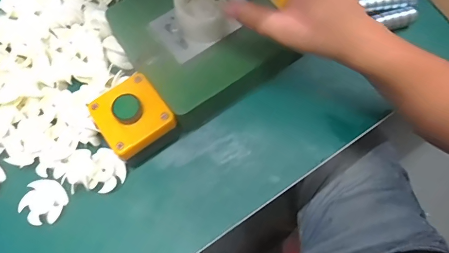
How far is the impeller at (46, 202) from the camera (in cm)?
37.6
